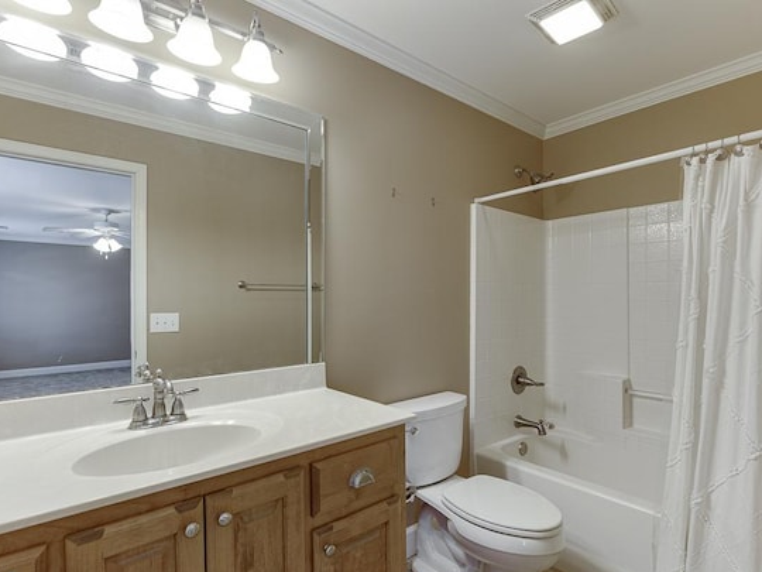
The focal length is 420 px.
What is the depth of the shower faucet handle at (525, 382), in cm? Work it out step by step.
Opposite edges: (509, 383), (544, 383)
Real span ≈ 21.5 cm
Span in the image = 544 - 509 = 35 px
Depth = focal length · real span / span in the image = 420 · 21.5 / 35 = 258.0 cm
